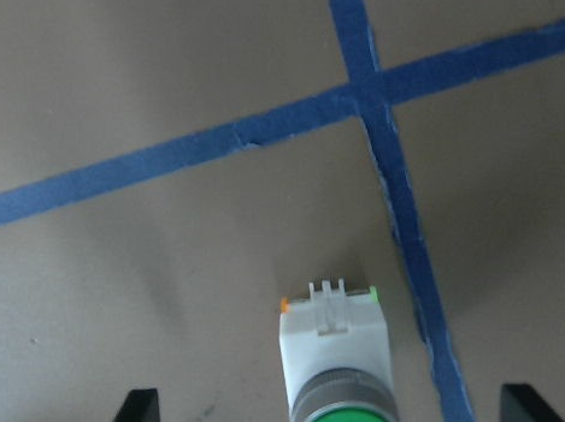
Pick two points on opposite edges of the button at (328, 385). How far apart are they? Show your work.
Physical size ~ 2.8 cm
Opposite edges: (286, 390), (393, 379)
Size in the image = sqrt((393 - 286)**2 + (390 - 379)**2) = 108 px
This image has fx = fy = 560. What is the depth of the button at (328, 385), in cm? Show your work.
Depth = focal length * physical size / size in the image = 560 * 2.8 / 108 = 14.5 cm
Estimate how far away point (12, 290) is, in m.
0.18
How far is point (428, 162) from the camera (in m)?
0.17
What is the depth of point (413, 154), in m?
0.17
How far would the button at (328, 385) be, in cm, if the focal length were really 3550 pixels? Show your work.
Depth = focal length * physical size / size in the image = 3550 * 2.8 / 108 = 92.0 cm
